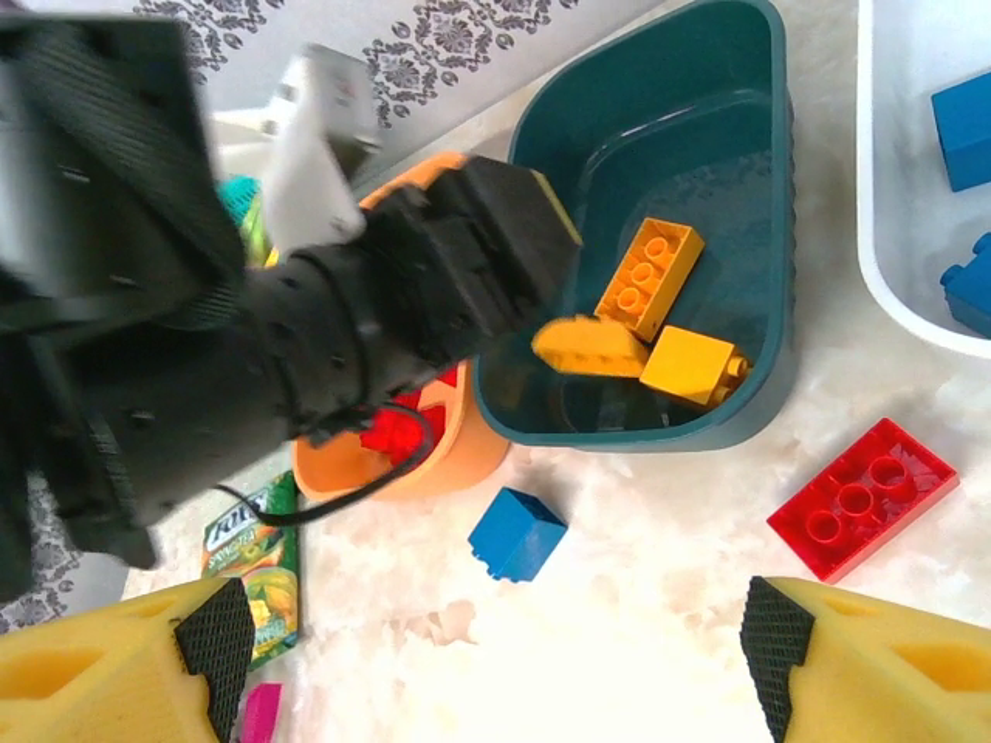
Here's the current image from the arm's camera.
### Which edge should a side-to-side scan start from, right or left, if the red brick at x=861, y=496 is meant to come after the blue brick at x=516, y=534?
left

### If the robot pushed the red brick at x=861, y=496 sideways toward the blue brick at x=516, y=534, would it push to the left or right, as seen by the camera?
left

